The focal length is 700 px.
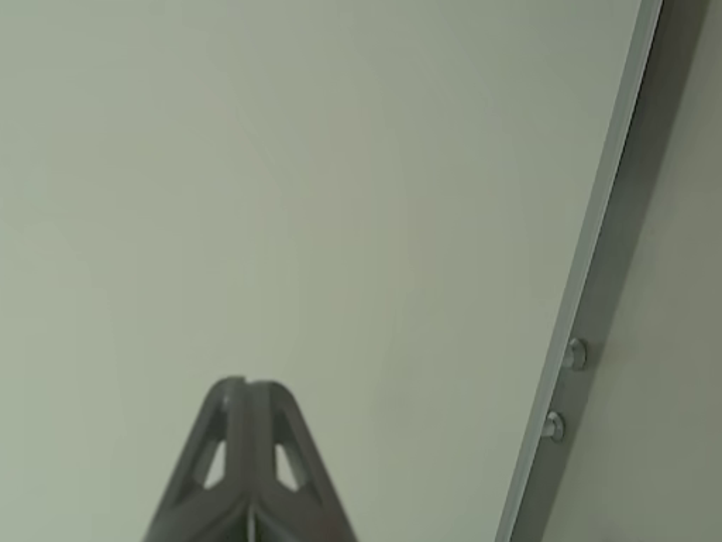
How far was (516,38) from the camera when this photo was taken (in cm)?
66.2

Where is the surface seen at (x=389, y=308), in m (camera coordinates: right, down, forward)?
(0.029, 0.040, 0.735)

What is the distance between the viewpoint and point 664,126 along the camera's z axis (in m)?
0.769

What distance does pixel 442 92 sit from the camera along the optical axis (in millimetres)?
662

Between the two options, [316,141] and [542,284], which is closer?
[316,141]

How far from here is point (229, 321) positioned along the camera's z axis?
0.694 metres

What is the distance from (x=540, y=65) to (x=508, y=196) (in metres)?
0.120

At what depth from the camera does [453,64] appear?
65.6 centimetres

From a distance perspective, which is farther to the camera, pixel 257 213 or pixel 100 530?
pixel 100 530

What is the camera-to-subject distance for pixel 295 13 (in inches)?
23.78

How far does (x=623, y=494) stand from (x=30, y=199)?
0.696 meters

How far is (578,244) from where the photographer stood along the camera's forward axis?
0.760 metres

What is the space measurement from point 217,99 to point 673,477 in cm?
57.2

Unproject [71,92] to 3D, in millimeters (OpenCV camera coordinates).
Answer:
(-248, -156, 577)

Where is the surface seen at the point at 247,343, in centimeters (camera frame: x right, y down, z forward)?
(-11.7, 7.6, 70.9)

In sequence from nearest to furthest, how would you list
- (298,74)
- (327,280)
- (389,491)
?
(298,74)
(327,280)
(389,491)

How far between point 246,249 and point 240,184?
6.4 centimetres

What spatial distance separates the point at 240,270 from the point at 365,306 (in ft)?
0.452

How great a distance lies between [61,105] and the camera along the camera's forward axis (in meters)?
0.578

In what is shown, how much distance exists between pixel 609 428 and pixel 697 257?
223mm

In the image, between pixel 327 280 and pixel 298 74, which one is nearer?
pixel 298 74

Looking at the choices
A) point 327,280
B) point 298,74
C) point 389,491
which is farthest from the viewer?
point 389,491

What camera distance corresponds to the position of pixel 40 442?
26.92 inches
